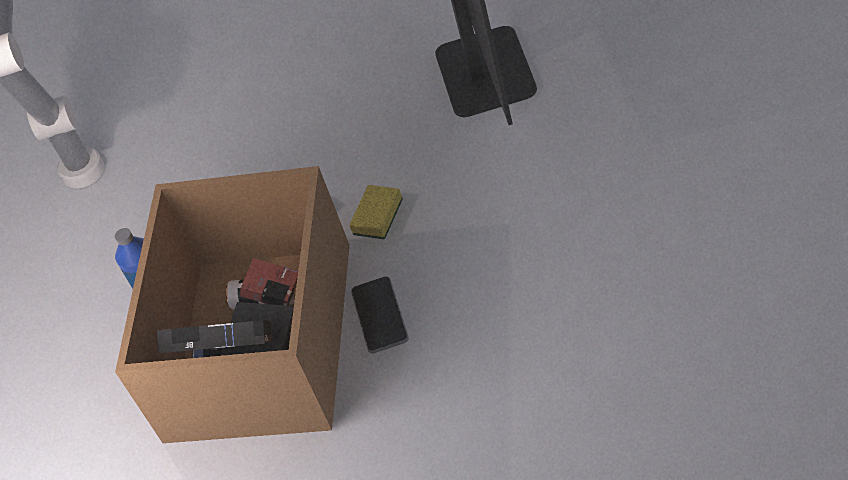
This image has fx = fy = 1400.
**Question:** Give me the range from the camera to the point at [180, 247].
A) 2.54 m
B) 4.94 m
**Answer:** A)

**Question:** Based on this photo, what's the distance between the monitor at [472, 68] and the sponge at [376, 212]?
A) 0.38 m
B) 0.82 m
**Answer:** A)

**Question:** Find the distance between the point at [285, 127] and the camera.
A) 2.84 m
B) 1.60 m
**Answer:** A)

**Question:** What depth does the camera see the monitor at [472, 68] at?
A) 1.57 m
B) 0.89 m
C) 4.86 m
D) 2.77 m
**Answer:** D)

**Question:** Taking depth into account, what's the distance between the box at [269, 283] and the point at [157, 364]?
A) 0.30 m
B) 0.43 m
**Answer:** A)

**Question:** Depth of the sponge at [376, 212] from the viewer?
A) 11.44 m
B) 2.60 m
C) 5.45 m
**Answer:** B)

